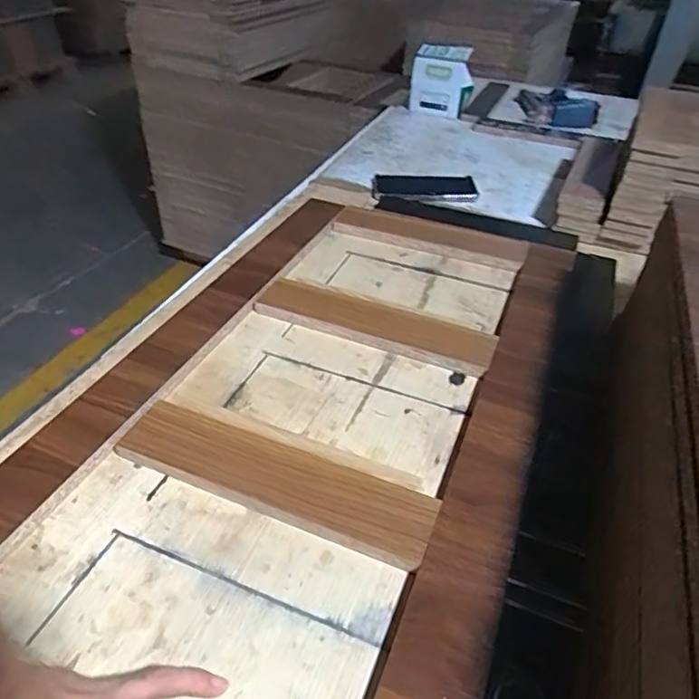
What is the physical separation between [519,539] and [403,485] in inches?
3.82

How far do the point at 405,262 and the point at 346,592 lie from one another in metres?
0.482

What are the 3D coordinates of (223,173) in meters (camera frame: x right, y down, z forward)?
(-0.418, -0.582, 1.879)

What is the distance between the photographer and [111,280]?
2258 millimetres

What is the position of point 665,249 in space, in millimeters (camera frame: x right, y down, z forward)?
(302, -96, 544)

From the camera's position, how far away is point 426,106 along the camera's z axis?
1251 mm

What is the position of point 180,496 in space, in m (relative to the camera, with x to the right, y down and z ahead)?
(-0.137, 0.119, 0.461)

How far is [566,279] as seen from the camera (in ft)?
2.385

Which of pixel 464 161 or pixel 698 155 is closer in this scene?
pixel 698 155

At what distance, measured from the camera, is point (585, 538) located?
42.2cm

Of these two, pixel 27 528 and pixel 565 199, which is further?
pixel 565 199

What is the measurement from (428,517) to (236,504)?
0.153 meters

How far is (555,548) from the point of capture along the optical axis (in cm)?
42.1

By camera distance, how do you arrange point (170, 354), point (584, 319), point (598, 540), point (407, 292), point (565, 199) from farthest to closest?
point (565, 199) → point (407, 292) → point (584, 319) → point (170, 354) → point (598, 540)

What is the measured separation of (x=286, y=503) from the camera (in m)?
0.443

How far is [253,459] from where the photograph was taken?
18.76 inches

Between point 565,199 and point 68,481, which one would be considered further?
point 565,199

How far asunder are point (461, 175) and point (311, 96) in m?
0.794

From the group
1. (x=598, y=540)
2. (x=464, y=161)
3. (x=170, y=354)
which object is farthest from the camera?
(x=464, y=161)

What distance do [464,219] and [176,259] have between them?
170.9cm

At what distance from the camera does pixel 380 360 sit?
2.003ft

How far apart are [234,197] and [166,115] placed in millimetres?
340

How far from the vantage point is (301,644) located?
0.377m
